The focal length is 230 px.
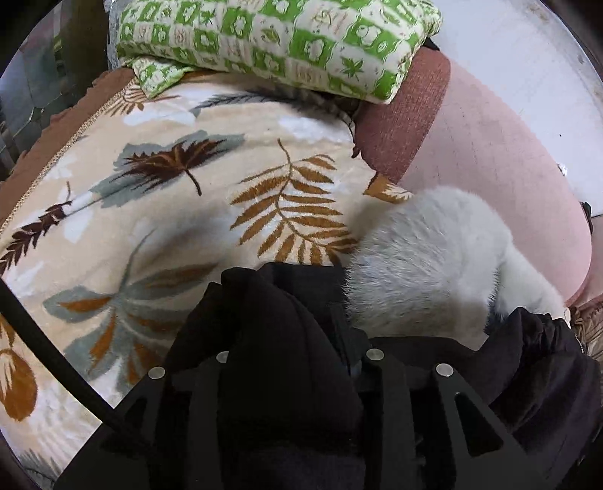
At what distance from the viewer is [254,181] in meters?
0.212

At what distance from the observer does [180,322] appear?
0.147 meters

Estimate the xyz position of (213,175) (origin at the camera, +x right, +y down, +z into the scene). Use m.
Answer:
(-0.084, -0.075, 0.207)

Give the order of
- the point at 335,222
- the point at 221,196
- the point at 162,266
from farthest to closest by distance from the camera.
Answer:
1. the point at 335,222
2. the point at 221,196
3. the point at 162,266

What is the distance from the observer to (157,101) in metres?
0.235

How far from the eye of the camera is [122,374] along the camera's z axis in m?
0.112

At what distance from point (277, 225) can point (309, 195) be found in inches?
2.09

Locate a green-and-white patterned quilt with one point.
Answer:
[279, 42]

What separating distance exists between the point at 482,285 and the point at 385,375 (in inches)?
5.24

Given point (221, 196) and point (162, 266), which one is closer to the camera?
point (162, 266)

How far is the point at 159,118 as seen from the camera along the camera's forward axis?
22.3 cm

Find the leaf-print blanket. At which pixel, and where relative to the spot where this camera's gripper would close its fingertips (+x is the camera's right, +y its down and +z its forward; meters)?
[189,189], offset (-0.105, -0.094, 0.066)

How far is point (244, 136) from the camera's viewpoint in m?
0.226

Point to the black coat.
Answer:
(271, 313)

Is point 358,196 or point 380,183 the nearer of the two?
point 358,196

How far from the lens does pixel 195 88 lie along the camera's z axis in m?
0.251

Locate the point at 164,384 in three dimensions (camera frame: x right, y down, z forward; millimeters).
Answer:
(-48, 47, 62)

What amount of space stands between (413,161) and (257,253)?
0.257m

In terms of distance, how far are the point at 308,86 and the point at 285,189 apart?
139 mm

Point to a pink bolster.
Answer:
(490, 151)

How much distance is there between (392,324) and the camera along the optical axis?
13.7 centimetres
